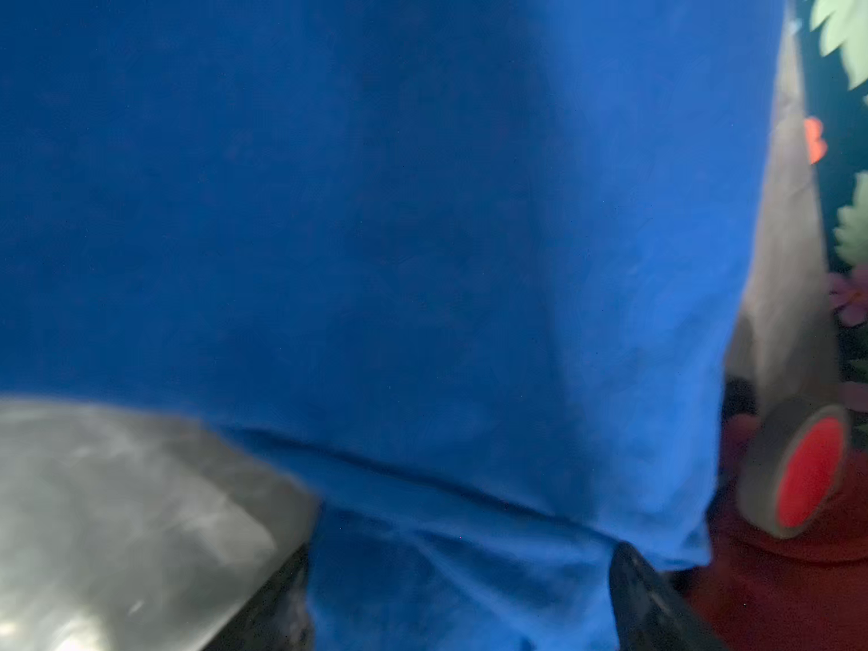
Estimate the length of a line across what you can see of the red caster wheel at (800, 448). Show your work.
True size ≈ 5.4 cm
Opposite edges: (758, 529), (825, 403)
Apparent size = sqrt((825 - 758)^2 + (529 - 403)^2) = 143 px
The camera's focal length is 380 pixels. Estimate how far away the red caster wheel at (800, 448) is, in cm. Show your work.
Depth = focal length * true size / apparent size = 380 * 5.4 / 143 = 14.3 cm
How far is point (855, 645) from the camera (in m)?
0.141
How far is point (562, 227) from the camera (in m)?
0.096
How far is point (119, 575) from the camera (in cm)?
7.7
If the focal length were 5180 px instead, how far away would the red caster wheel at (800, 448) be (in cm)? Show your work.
Depth = focal length * true size / apparent size = 5180 * 5.4 / 143 = 195.6 cm
